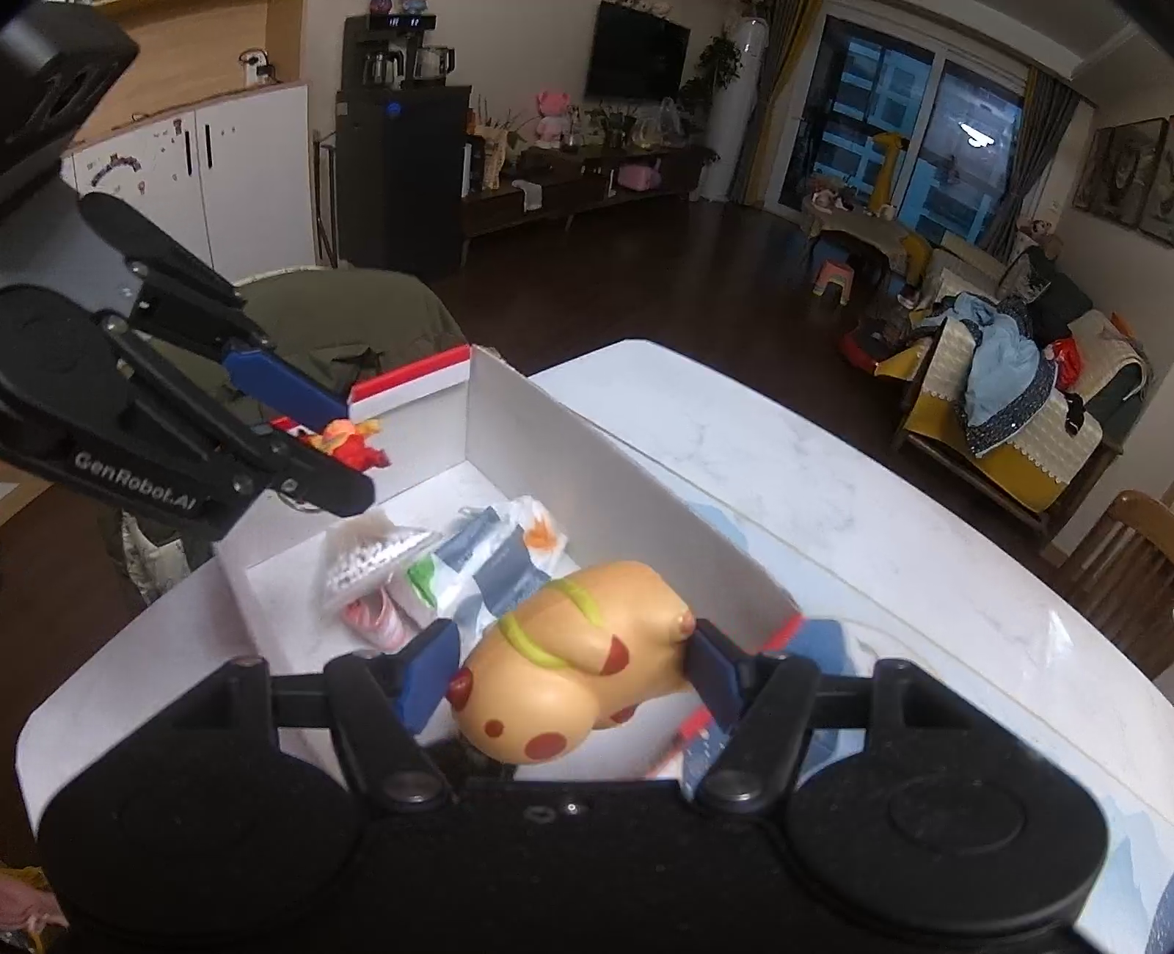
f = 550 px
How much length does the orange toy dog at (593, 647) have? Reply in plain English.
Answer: Looks like 67 millimetres.
